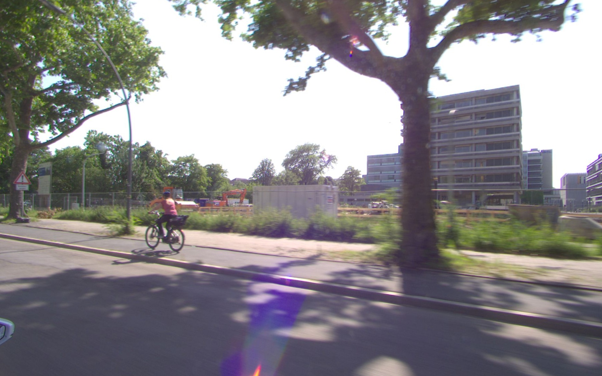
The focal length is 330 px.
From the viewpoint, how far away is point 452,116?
11.7 metres

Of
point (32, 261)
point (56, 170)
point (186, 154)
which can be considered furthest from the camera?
point (186, 154)

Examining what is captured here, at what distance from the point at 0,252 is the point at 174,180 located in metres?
54.3

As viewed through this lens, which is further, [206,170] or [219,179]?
[219,179]

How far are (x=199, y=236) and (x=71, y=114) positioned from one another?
17.0 metres

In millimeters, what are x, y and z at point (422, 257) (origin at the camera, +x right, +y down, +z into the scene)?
(2761, 1512, 7381)

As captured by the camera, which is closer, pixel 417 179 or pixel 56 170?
pixel 417 179

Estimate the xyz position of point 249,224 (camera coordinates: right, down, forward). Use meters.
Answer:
(-2.36, 1.62, 14.99)

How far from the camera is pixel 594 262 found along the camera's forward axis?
8025 mm

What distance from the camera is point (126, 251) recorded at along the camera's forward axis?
31.6ft

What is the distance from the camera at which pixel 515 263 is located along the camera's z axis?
764 centimetres

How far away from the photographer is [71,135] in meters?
24.0

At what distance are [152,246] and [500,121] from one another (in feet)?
282

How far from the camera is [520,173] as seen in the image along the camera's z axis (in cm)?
7442

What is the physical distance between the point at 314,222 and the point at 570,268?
8061mm

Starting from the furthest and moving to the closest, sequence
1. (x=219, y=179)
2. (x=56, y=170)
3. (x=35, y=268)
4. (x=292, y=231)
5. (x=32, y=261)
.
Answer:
(x=219, y=179)
(x=56, y=170)
(x=292, y=231)
(x=32, y=261)
(x=35, y=268)

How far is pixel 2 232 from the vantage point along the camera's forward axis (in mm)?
14725

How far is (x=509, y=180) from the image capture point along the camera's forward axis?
75.4 metres

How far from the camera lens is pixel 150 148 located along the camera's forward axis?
56002 millimetres

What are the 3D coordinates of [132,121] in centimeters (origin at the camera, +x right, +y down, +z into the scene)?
(-739, -278, 1456)

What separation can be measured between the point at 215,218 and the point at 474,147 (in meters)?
79.1

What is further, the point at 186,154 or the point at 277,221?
the point at 186,154

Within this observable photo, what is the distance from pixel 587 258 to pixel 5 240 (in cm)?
1890
